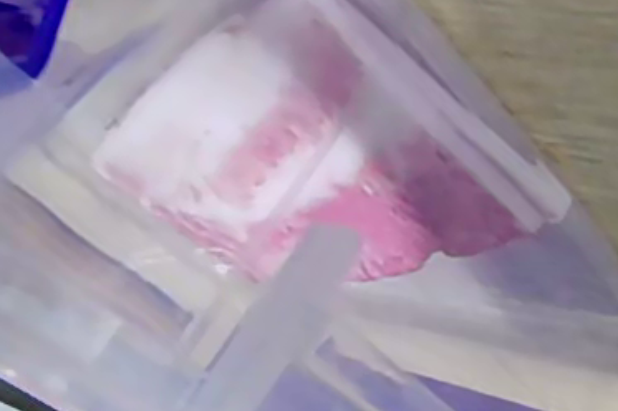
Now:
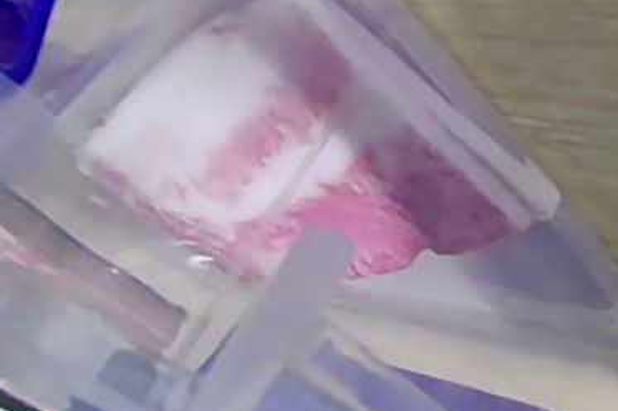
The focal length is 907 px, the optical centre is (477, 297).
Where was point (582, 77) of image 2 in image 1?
[596, 97]
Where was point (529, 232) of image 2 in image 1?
[539, 235]
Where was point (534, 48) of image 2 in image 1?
[550, 69]
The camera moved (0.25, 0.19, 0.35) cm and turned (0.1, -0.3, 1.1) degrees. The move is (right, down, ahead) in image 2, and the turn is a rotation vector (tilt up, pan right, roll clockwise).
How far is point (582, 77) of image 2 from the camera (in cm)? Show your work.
Same point in image 1: (596, 97)
Lens distortion: small
With the camera's turn undone = (596, 97) rotated by (-0.1, 0.3, -1.1) degrees = (597, 96)
Disparity in y = 96 - 77 = 19 px
Pixels from centre = 96 - 297 = -201 px
Depth = (focal length * move down - pixels from centre * move ahead) / disparity = (907 * 0.19 - (-201) * 0.35) / 19 = (172.33 - (-70.35)) / 19 = 242.68 / 19 = 12.8 cm
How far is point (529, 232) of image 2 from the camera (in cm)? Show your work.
Same point in image 1: (539, 235)
Lens distortion: small
With the camera's turn undone = (539, 235) rotated by (-0.1, 0.3, -1.1) degrees = (543, 235)
Disparity in x = 543 - 529 = 14 px
Pixels from centre = 543 - 477 = 66 px
Depth = (focal length * move right - pixels from centre * move ahead) / disparity = (907 * 0.25 - 66 * 0.35) / 14 = (226.75 - 23.1) / 14 = 203.65 / 14 = 14.5 cm
